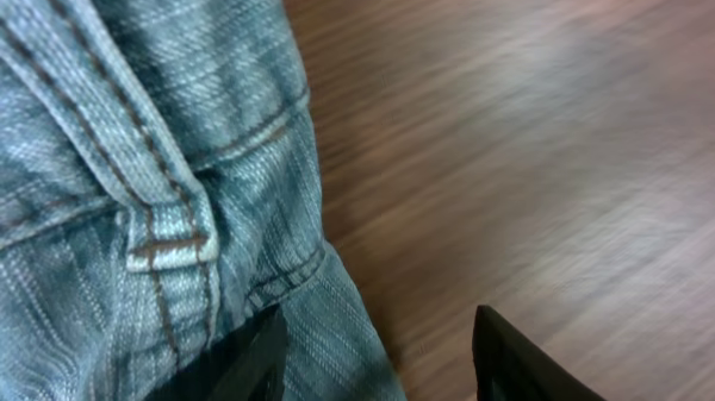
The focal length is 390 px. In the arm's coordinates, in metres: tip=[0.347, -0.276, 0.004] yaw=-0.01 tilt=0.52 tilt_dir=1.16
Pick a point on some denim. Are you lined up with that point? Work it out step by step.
Denim: pixel (162, 239)
Spot straight below the gripper: (366, 305)
Gap right in the image ≈ -0.054 m
Gap up in the image ≈ 0.019 m
Image right, in the arm's axes = (cos(yaw), sin(yaw)) = (cos(-0.01), sin(-0.01)) = (1.000, -0.010)
Image up, in the arm's axes = (-sin(yaw), cos(yaw)) = (0.010, 1.000)
Move = gap right × image right + gap up × image up = -0.054 × (1.000, -0.010) + 0.019 × (0.010, 1.000) = (-0.054, 0.020) m
Target = tip + move = (0.347, -0.276) + (-0.054, 0.020) = (0.293, -0.256) m
Distance to move = √((-0.054)² + 0.020²) = 0.058 m
Lined up (within 0.02 m)? 0.058 ≥ 0.02, so no
